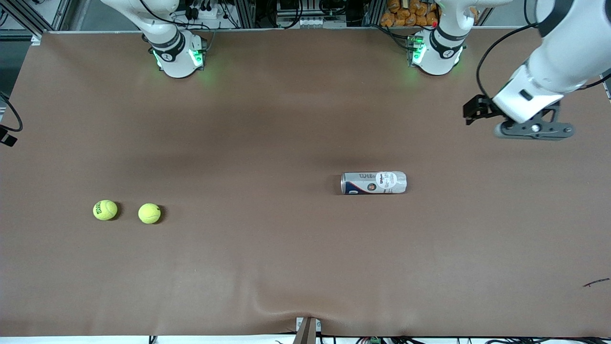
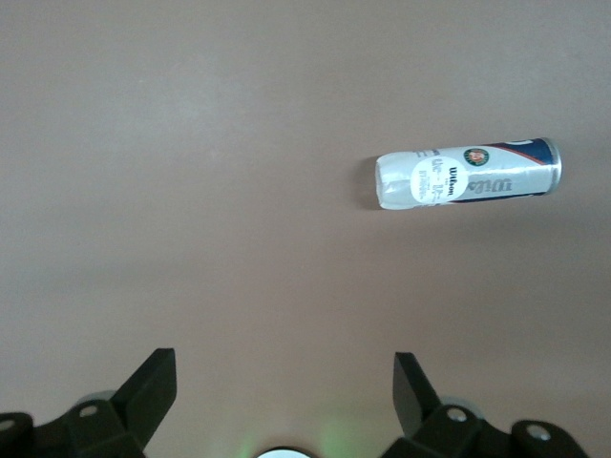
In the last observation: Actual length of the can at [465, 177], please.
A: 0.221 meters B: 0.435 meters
A
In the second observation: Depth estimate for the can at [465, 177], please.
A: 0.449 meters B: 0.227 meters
A
